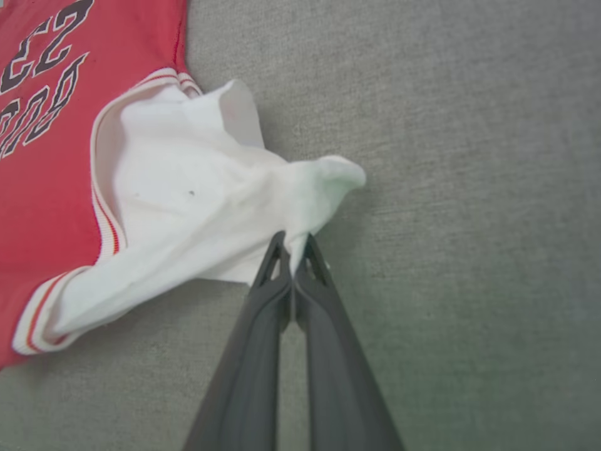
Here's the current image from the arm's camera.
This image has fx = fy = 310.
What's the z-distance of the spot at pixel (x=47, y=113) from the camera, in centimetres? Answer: 17.8 cm
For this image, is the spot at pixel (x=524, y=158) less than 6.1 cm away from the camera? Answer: Nope
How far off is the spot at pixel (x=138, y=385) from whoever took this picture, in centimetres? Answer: 13.8 cm
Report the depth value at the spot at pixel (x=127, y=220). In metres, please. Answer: 0.138 m
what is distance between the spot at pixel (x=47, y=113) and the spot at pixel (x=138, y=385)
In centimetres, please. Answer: 17.1 cm
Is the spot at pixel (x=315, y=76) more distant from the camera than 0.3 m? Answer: Nope
